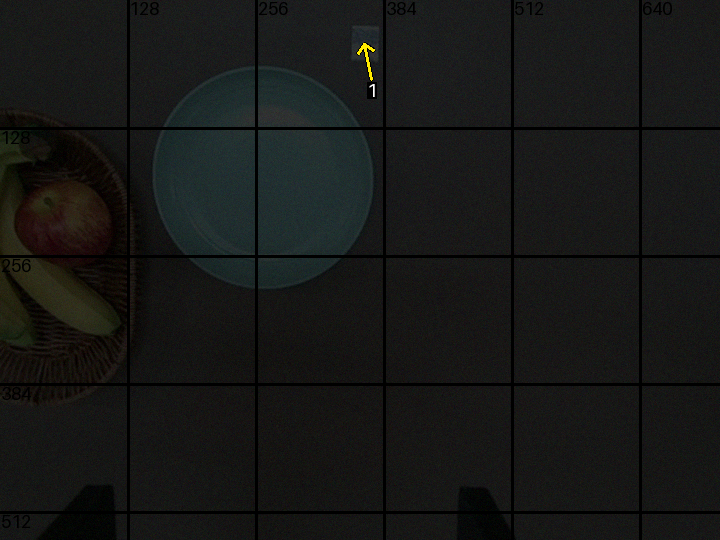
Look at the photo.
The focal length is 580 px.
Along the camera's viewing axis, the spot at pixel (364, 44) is 513 mm out.
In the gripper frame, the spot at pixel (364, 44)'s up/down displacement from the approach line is 240 mm up.
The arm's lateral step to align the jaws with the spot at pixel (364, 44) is 45 mm right.
